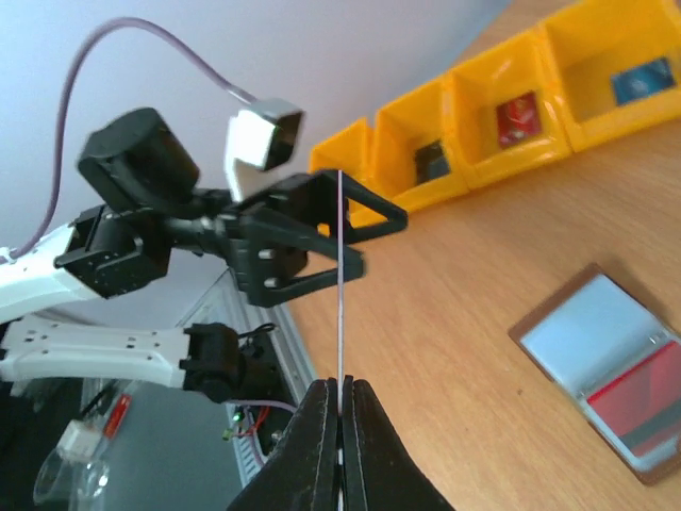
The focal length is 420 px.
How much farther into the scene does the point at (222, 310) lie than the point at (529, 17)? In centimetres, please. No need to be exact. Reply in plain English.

The point at (222, 310) sits 16 centimeters further back.

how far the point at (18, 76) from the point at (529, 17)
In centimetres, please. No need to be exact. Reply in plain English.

Roughly 75 centimeters.

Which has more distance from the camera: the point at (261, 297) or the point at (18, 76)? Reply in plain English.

The point at (18, 76) sits farther back.

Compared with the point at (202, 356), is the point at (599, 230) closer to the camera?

yep

